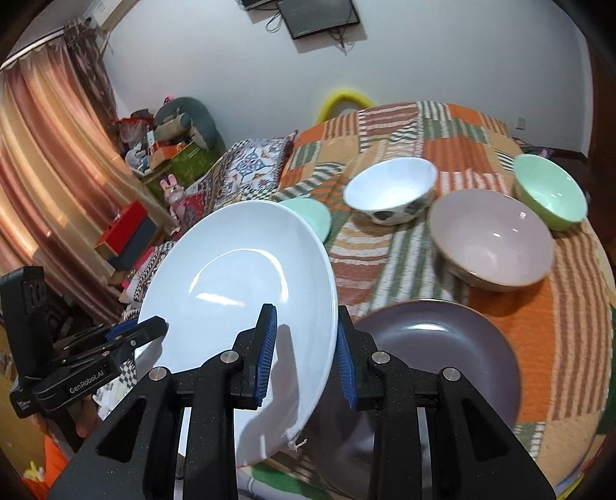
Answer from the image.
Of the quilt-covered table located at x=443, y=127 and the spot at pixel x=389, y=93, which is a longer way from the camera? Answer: The spot at pixel x=389, y=93.
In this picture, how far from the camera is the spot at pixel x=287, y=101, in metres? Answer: About 1.272 m.
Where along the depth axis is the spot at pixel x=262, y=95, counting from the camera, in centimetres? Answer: About 125.7 cm.
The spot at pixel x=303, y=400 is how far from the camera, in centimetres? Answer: About 9.0 cm.
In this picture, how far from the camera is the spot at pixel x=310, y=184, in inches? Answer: About 20.7 in.
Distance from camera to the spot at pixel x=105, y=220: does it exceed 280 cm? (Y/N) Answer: N.
